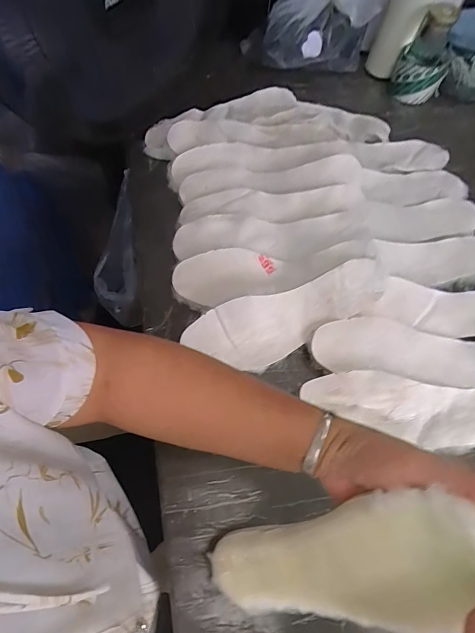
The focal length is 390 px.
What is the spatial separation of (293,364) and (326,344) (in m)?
0.048

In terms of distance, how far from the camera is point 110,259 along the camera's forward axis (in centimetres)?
72.1

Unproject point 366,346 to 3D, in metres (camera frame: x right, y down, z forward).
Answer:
(0.157, 0.044, 0.514)

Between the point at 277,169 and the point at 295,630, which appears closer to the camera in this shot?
the point at 295,630

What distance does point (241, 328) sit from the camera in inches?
19.69

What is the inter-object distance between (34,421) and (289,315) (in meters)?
0.343

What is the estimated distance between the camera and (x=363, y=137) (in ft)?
2.426

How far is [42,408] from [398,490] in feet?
0.788

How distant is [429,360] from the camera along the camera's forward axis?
1.671 feet

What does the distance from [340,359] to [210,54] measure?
58.3cm

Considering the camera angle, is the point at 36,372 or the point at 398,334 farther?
the point at 398,334

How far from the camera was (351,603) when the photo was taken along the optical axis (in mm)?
276

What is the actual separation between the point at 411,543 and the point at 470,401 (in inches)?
11.91

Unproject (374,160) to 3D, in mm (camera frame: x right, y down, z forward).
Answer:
(206, -235, 690)

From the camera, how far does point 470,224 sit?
2.158 ft

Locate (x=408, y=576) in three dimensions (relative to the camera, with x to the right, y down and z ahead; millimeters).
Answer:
(108, 168, 244)

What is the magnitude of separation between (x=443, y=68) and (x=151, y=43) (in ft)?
1.735

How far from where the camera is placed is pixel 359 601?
0.272m

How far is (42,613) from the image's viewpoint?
0.201 meters

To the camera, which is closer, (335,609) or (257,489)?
(335,609)

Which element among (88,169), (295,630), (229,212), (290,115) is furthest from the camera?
(88,169)

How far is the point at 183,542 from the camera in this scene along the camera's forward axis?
0.378 meters

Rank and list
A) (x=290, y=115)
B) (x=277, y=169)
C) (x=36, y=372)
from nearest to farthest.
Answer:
(x=36, y=372), (x=277, y=169), (x=290, y=115)
